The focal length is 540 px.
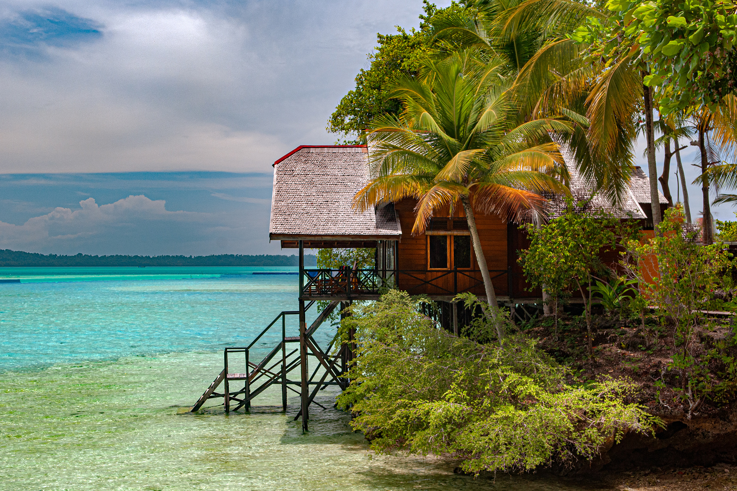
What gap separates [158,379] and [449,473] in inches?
676

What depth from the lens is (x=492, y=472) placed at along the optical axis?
10852mm

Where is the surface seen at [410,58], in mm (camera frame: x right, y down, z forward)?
(1873, -8379, 24312)

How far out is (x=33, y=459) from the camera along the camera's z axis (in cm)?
1316

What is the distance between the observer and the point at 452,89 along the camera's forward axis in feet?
44.5

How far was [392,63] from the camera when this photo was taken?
25.2 meters

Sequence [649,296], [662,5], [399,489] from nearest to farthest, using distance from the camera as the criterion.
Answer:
1. [662,5]
2. [399,489]
3. [649,296]

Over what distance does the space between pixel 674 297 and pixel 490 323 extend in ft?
13.2

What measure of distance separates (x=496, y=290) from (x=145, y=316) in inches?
1777

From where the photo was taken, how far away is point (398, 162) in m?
13.7

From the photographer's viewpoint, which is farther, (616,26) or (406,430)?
(406,430)

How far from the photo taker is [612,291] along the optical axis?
533 inches

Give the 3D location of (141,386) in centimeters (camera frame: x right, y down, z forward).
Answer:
(-946, 587, 2264)

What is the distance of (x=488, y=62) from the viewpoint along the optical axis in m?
17.4

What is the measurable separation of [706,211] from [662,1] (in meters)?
16.5

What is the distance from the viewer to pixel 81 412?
58.9 ft

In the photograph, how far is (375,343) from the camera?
1228cm

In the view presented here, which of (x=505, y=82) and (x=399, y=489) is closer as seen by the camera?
(x=399, y=489)

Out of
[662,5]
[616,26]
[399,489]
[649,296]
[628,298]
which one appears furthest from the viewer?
[628,298]

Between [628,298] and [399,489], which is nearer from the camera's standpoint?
[399,489]

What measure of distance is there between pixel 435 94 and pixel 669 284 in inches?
315

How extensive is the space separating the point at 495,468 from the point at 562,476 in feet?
6.32

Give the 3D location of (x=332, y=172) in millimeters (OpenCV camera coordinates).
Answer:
(-1140, -2331, 17234)
